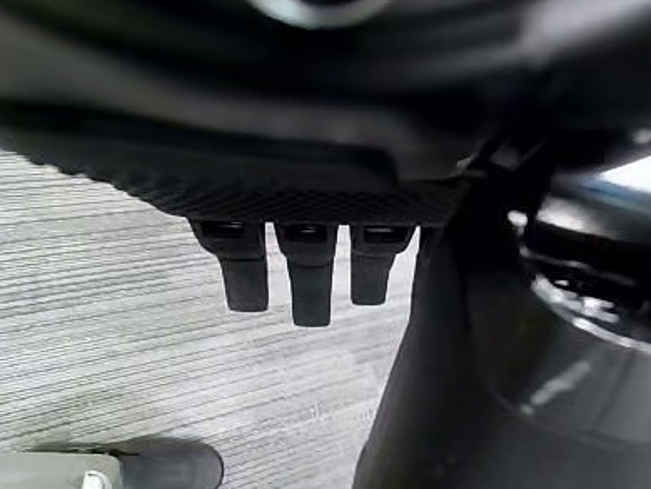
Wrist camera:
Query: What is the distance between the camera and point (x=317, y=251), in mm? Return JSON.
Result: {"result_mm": 136}
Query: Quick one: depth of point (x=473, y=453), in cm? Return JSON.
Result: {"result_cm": 5.8}
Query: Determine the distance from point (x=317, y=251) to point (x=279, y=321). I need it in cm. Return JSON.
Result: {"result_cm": 50.5}
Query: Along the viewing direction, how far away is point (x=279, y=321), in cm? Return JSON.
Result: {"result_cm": 62.9}
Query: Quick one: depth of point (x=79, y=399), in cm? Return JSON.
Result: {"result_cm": 54.1}
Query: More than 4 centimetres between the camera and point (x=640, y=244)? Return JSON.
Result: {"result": true}
